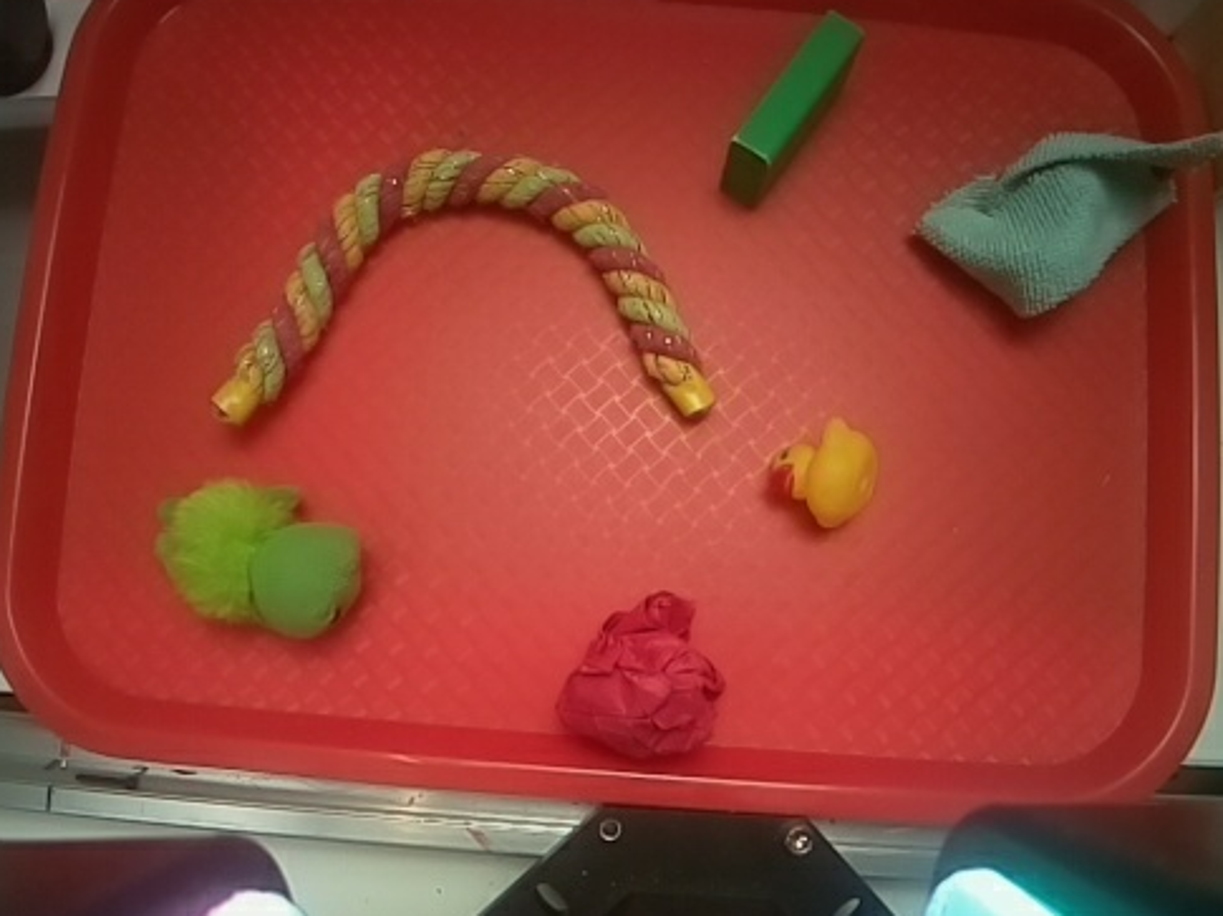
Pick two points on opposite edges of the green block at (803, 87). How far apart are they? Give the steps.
Real span ≈ 7.4 cm
Edge pixels: (729, 198), (849, 20)
Apparent span = √((849 - 729)² + (198 - 20)²) = 215 px
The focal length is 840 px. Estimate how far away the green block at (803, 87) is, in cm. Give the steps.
Distance = focal length × real span / apparent span = 840 × 7.4 / 215 = 28.9 cm
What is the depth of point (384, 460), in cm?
28.9
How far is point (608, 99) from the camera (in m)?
0.296
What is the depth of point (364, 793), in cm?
28.5
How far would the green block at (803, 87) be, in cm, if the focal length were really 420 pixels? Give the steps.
Distance = focal length × real span / apparent span = 420 × 7.4 / 215 = 14.5 cm
